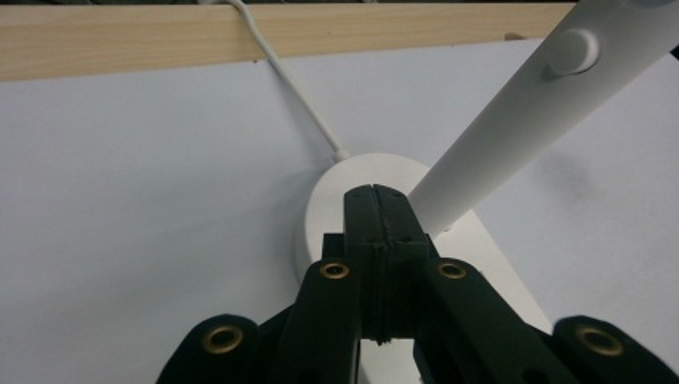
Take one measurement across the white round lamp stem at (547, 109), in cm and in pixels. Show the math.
Actual size ≈ 2.0 cm
Endpoints: (517, 72), (564, 131)
Size in pixels = √((564 − 517)² + (131 − 72)²) = 75 px
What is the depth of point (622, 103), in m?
0.379
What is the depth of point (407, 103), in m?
0.272
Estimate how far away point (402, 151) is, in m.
0.244
